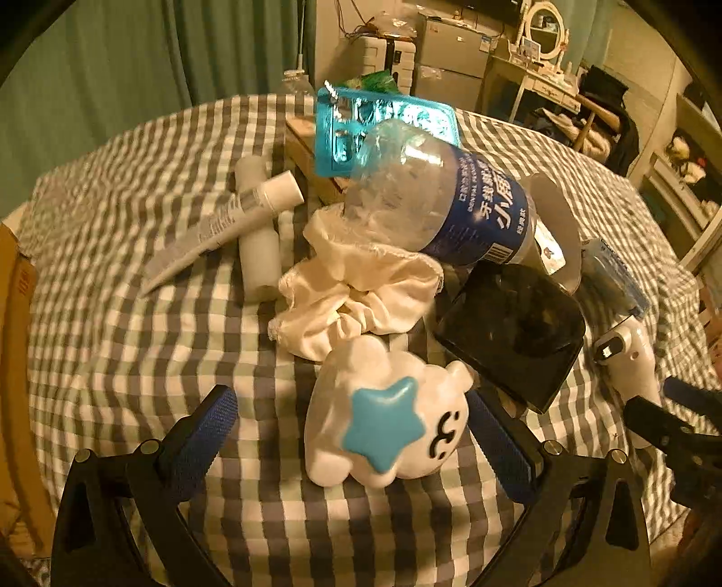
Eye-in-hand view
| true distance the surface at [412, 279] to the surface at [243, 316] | 9.4 centimetres |
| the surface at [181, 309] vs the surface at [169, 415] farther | The surface at [181, 309] |
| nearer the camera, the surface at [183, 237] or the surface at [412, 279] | The surface at [412, 279] |
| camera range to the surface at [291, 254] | 17.1 centimetres |
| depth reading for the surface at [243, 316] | 15.0 centimetres |
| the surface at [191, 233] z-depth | 15.4 centimetres |
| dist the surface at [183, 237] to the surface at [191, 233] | 0.7 centimetres |
